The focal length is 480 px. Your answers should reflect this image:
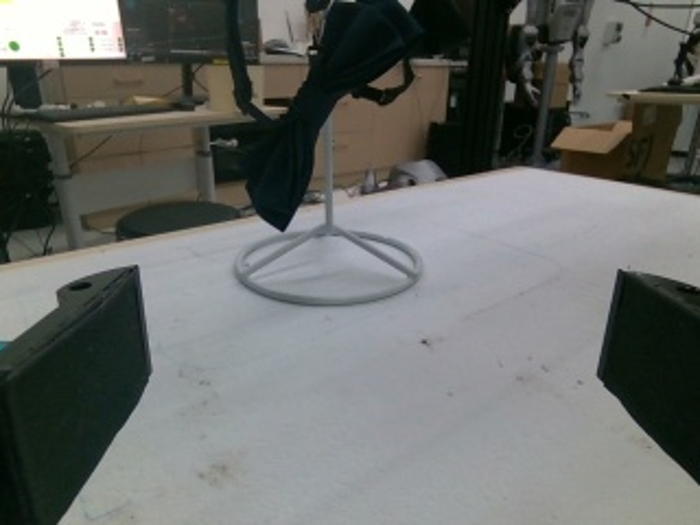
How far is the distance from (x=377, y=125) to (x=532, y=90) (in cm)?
121.6

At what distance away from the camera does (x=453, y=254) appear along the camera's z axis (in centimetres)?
37.8

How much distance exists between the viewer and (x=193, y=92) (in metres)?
1.848

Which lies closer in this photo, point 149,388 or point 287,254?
point 149,388

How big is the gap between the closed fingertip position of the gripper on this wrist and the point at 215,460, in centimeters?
10.6

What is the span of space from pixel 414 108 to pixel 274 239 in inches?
122.17

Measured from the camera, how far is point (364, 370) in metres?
0.232

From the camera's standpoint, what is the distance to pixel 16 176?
2210mm

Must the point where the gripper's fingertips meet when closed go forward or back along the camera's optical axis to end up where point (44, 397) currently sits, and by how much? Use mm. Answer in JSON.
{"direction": "back", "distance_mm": 56}

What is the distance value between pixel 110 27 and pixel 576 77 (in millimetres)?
3190

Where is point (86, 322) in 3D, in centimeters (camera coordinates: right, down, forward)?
(-3.9, 0.9, 6.8)

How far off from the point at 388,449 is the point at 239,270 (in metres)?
0.189

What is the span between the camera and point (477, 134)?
2.473 metres

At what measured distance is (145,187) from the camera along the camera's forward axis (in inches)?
72.34

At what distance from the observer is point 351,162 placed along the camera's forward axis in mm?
3105

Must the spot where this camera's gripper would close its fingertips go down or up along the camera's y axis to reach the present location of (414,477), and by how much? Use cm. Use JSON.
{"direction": "down", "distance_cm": 7.0}

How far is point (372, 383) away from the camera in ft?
0.730

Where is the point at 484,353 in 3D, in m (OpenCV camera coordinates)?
(0.069, 0.047, 0.249)

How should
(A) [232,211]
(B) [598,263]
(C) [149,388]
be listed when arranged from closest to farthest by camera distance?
1. (C) [149,388]
2. (B) [598,263]
3. (A) [232,211]

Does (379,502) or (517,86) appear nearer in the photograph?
(379,502)

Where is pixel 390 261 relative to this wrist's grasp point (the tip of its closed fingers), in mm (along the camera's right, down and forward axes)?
(25, -8, 228)

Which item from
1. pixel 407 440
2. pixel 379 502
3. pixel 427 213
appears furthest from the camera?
pixel 427 213

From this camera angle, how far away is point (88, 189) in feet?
5.460

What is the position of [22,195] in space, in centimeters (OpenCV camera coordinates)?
(-161.1, -32.9, 224.7)

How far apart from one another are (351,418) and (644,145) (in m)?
2.471

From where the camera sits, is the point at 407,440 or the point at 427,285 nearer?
the point at 407,440
